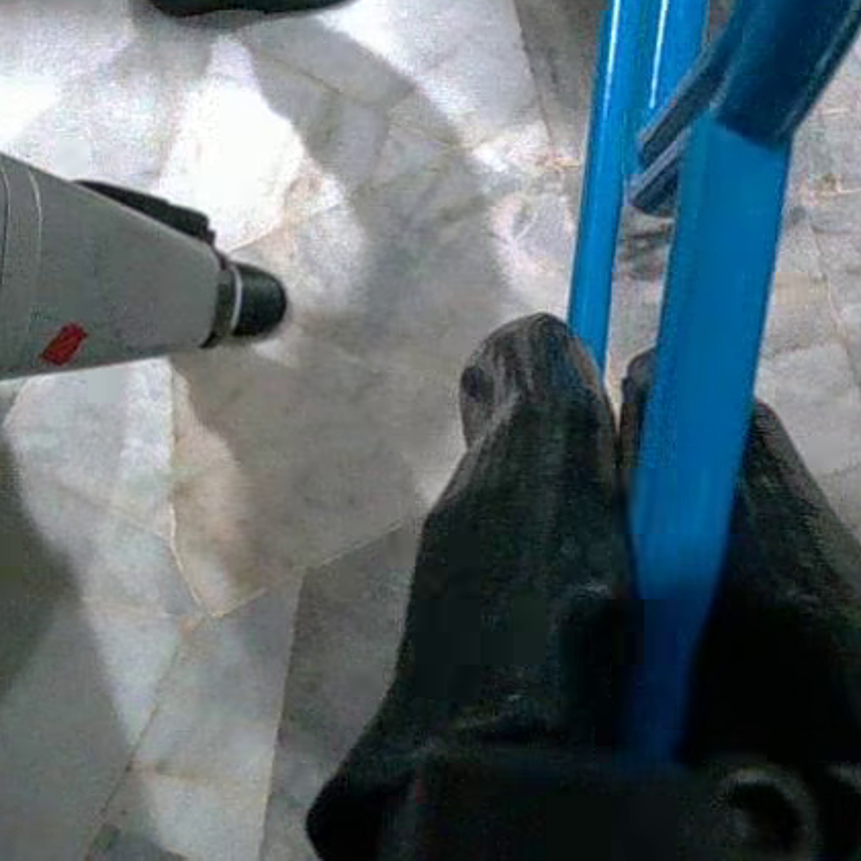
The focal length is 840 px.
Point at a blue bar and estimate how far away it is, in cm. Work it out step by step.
Position in the image: (735, 176)
Edge pixels: (647, 755), (740, 138)
Size in pixels = sqrt((740 - 647)**2 + (755 - 138)**2) = 624 px
Physical size ~ 4.3 cm
Distance from the camera = focal length * physical size / size in pixels = 840 * 4.3 / 624 = 5.8 cm
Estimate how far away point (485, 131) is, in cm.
73.3
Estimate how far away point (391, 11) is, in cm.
71.0
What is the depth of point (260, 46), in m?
0.700
